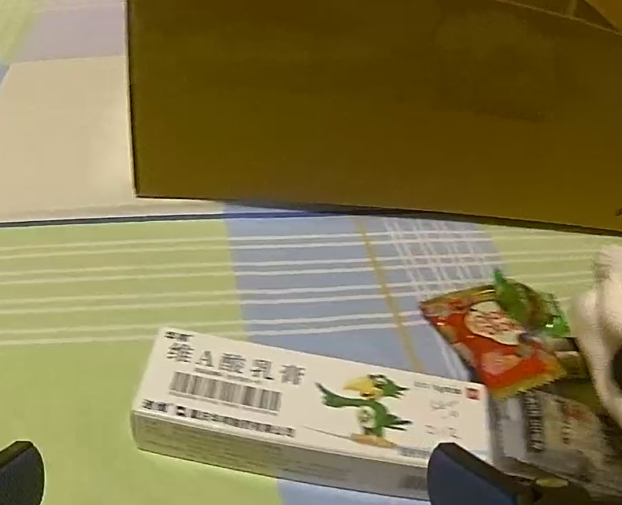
### The dark printed packet near <566, 436> is how far from the camera?
About 20.8 centimeters

### is the red snack packet near <495, 341> more distant from the lens than the green bird near <372, 417>
Yep

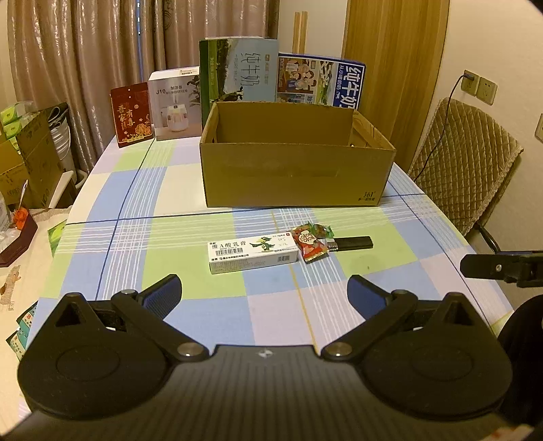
### The surface at <292, 85> is how far from the camera?
About 66.6 centimeters

### is the surface at <234, 35> more distant from the lens than the white ointment box near <253, 253>
Yep

